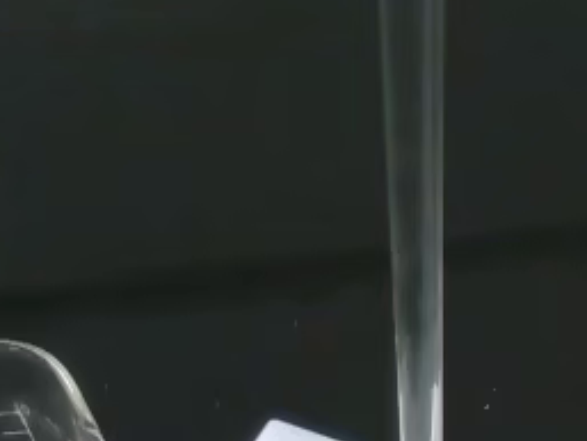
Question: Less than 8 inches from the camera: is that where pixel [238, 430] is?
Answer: No

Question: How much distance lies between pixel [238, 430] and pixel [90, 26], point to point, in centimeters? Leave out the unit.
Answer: 27.4

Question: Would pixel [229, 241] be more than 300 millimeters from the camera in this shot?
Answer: Yes

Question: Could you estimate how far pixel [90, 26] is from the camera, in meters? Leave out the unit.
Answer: 0.668

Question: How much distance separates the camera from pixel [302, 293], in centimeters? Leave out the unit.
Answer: 50.7

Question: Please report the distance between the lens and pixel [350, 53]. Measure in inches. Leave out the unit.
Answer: 24.2

